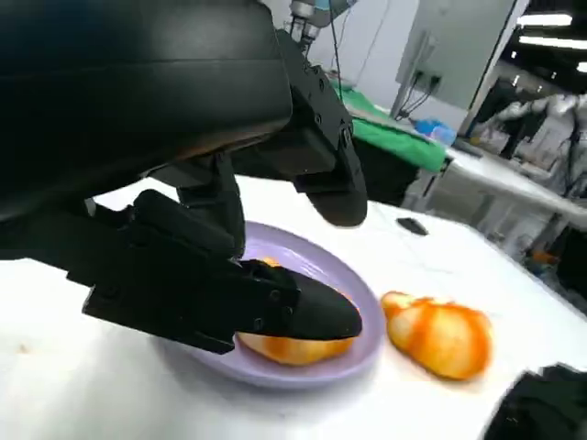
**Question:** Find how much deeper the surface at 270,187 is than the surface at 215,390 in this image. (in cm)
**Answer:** approximately 33.8 centimetres

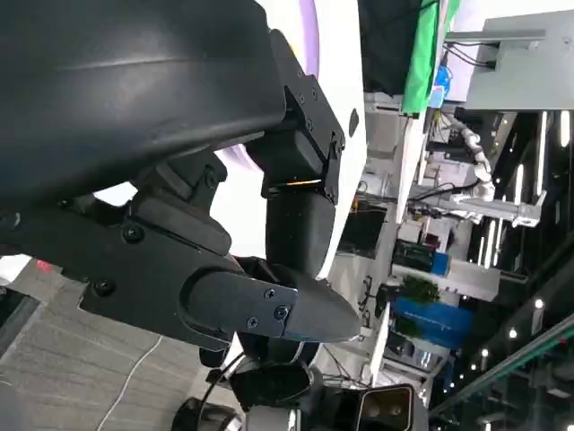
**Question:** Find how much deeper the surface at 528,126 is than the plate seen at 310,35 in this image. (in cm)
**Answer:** approximately 419.0 centimetres

